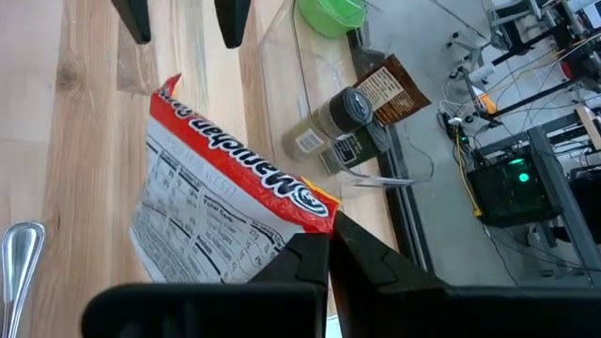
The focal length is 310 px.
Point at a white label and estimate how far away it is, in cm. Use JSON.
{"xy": [380, 85], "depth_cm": 38.4}
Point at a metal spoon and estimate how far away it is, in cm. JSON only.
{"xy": [23, 235], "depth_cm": 21.1}
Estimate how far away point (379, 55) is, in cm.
52.9
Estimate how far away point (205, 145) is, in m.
0.106
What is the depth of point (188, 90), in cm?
32.8
